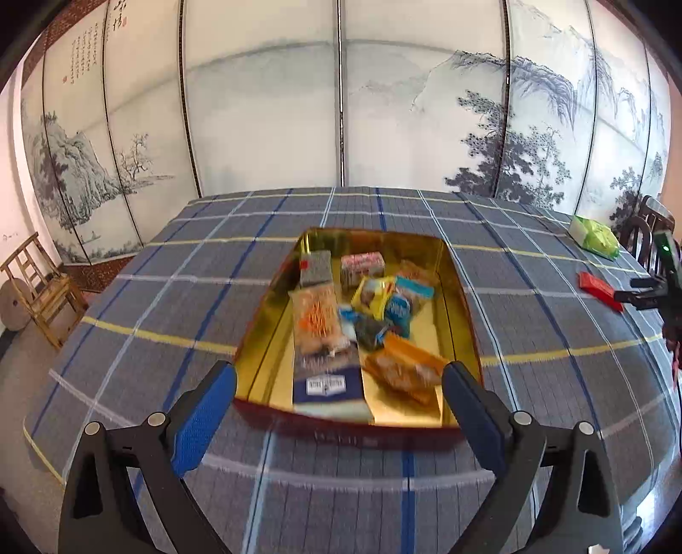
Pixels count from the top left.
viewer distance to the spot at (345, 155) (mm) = 704
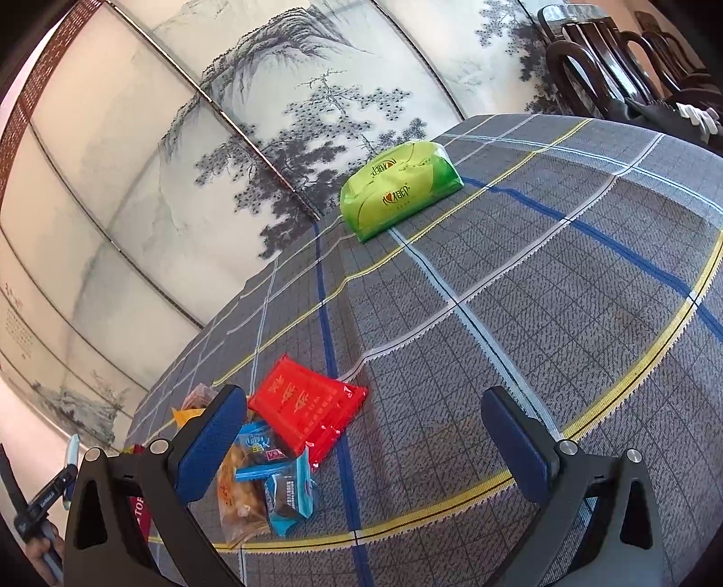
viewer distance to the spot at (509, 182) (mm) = 220
